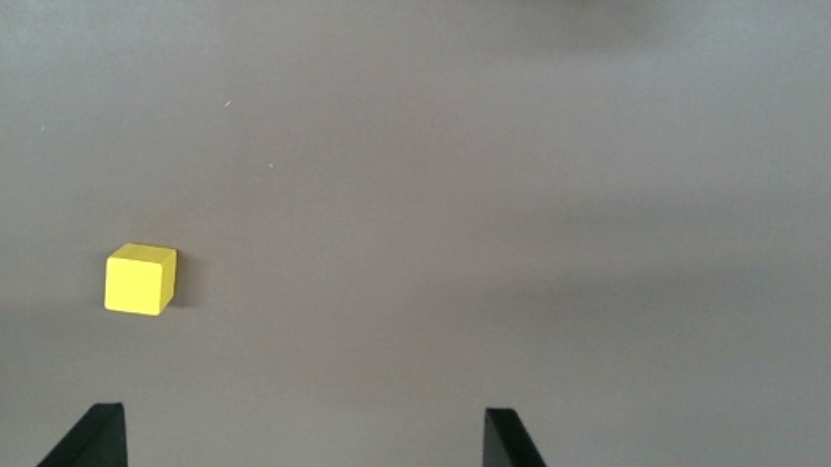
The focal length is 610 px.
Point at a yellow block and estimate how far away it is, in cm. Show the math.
Position in the image: (137, 270)
Endpoints: (136, 313), (143, 244)
Size in pixels = sqrt((143 - 136)^2 + (313 - 244)^2) = 69 px
Real size ≈ 6.4 cm
Distance from the camera = focal length * real size / size in pixels = 610 * 6.4 / 69 = 56.6 cm
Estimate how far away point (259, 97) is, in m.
0.555
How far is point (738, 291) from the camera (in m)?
0.592
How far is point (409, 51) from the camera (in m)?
0.548
